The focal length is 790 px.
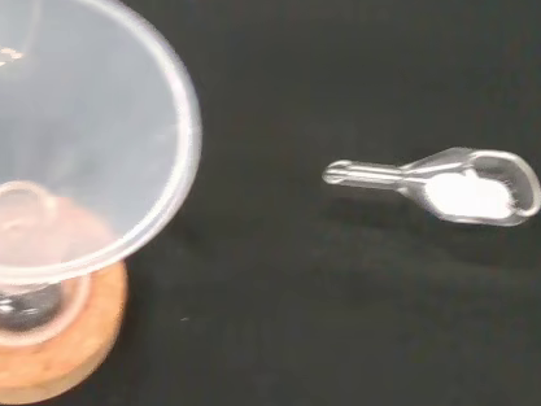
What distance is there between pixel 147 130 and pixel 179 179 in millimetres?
23

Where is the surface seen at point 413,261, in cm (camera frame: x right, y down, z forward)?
(6.8, 2.8, 38.2)

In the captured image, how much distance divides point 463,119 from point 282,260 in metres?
0.135

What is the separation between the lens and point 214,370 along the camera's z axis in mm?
336

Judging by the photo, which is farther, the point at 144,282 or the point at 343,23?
the point at 343,23

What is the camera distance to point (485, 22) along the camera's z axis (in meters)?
0.463

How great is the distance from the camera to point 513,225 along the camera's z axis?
401 millimetres

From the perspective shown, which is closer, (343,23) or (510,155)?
(510,155)

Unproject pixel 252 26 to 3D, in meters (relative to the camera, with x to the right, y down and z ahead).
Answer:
(-0.010, -0.095, 0.423)

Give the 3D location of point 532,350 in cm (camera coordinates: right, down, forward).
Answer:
(12.0, 6.8, 37.6)

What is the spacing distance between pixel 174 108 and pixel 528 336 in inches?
9.15

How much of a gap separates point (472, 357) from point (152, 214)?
0.210 m

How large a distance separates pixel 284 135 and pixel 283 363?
116 millimetres

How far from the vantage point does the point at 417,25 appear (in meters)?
0.450

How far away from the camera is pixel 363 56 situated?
432mm

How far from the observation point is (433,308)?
374 millimetres

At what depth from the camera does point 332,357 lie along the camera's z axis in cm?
35.1

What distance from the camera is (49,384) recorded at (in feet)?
0.986

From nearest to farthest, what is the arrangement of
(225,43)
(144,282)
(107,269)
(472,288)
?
(107,269) → (144,282) → (472,288) → (225,43)

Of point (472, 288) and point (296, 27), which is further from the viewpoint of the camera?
point (296, 27)

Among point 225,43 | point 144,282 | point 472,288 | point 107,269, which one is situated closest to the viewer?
point 107,269

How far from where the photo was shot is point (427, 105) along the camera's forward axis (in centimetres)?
42.6

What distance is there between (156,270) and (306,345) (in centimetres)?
7.4
